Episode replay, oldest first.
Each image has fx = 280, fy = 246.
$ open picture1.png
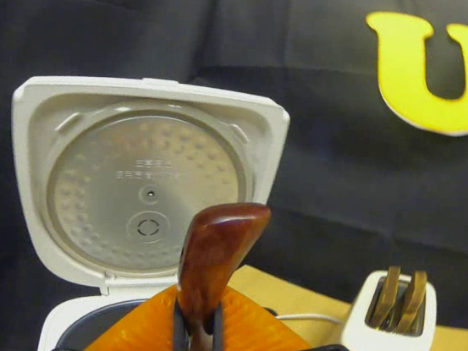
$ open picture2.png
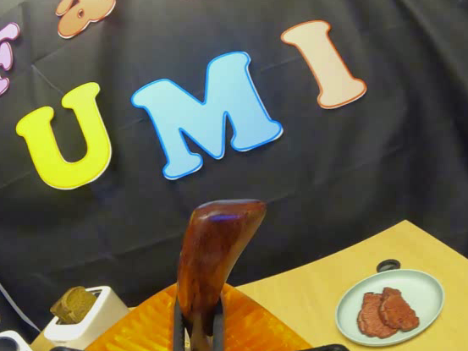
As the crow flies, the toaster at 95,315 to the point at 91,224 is 381 mm.
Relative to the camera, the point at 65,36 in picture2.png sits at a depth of 642 mm.
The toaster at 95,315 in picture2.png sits 429 mm from the camera.
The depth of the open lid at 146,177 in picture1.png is 215 mm.
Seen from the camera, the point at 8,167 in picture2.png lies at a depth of 668 mm.
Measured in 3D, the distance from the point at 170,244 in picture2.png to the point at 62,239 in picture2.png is 366 mm.
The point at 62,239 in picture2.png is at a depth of 733 mm.
